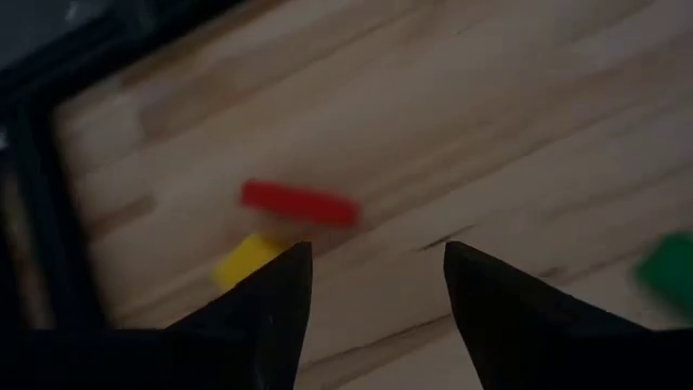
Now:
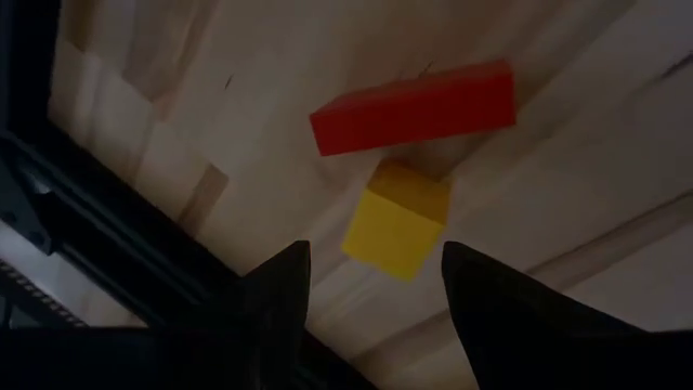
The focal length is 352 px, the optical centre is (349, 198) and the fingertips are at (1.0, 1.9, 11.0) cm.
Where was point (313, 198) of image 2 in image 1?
[209, 246]
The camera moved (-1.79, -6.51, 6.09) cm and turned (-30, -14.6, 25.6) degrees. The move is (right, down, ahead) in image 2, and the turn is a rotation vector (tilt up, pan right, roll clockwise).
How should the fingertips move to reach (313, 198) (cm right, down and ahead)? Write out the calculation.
Match in image 1: (209, 246)
Lens distortion: small
Corrected for the turn = (209, 246) rotated by (30, 14.6, -25.6) degrees = (294, 99)
Shift in y = 99 - 198 = -99 px
Pixels from centre = 99 - 198 = -99 px
Depth = (focal length * move down - pixels from centre * move ahead) / shift = (352 * (-6.51) - (-99) * 6.09) / (-99) = (-2291.52 - (-602.91)) / (-99) = -1688.61 / (-99) = 17.1 cm
Right of the camera = (x - centre x) * depth / focal length = (313 - 349) * 17.1 / 352 = -1.7 cm
Down from the camera = (y - centre y) * depth / focal length = (198 - 198) * 17.1 / 352 = 0.0 cm
From the fingertips = (right, down, depth) - fingertips = (-1.7, 0.0, 17.1) - (1.0, 1.9, 11.0) = (-2.7, -1.9, 6.1) cm
Between the fingers? no
